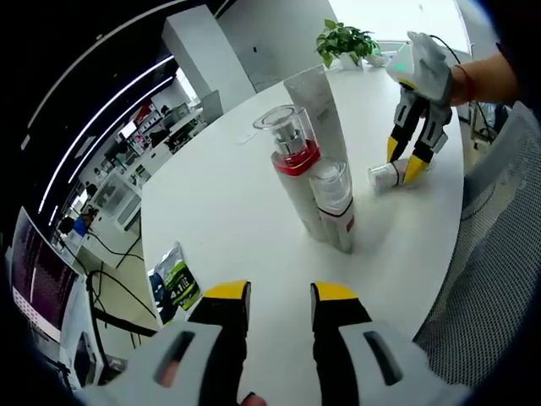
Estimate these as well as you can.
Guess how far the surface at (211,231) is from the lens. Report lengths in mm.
330 mm
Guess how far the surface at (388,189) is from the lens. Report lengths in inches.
9.1 in
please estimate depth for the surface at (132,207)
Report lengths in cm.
140.3 cm
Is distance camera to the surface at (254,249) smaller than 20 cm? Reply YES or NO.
NO
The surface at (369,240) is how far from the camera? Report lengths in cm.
19.9 cm
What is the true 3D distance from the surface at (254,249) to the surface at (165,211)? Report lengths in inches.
14.8 in
